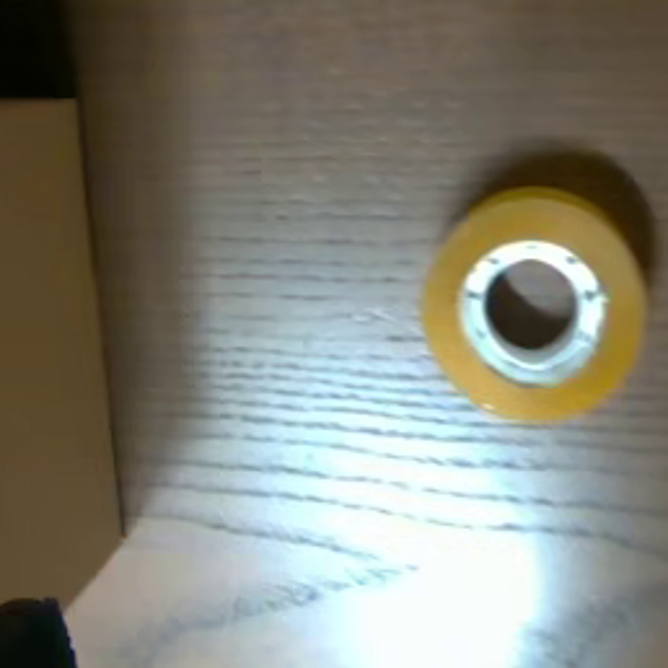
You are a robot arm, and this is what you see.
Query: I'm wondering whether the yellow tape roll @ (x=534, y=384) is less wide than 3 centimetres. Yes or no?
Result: No
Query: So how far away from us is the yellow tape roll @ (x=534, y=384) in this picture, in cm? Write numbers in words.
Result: Twenty-one centimetres
